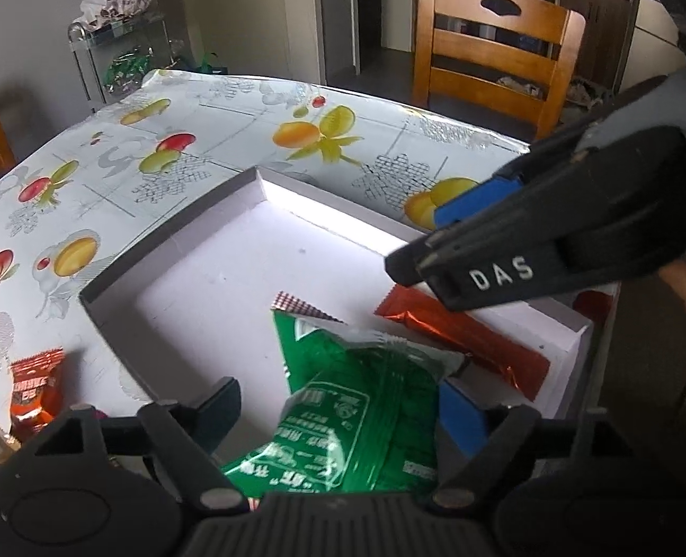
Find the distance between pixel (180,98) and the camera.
0.561 m
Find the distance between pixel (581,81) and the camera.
2.396 m
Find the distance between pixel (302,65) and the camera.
2.273 m
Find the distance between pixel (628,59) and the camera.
2.122 m
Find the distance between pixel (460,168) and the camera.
0.379 m
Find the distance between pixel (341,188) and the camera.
0.371 m
